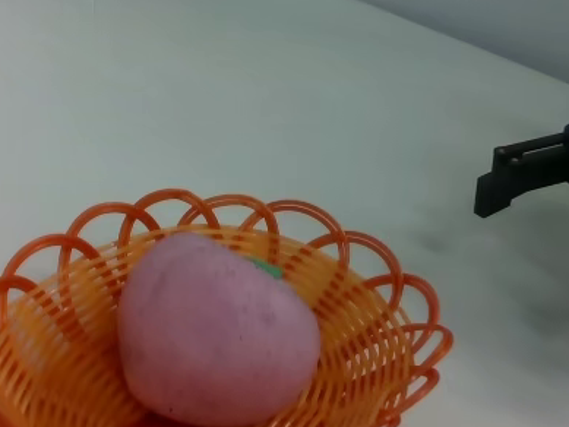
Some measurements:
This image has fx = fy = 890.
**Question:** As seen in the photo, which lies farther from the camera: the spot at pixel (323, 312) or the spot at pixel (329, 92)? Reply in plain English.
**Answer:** The spot at pixel (329, 92), by depth.

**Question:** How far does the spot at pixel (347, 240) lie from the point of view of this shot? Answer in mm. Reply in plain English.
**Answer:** Maybe 351 millimeters.

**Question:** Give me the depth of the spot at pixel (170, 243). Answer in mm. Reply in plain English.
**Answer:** Roughly 276 millimeters.

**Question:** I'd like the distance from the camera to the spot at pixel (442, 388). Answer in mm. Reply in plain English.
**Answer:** The spot at pixel (442, 388) sits about 335 millimeters away.

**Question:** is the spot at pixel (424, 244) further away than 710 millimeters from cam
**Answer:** no

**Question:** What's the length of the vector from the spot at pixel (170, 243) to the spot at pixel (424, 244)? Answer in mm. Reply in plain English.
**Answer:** ~184 millimeters

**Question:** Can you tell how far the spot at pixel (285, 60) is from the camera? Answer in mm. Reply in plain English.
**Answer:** Somewhere near 603 millimeters.

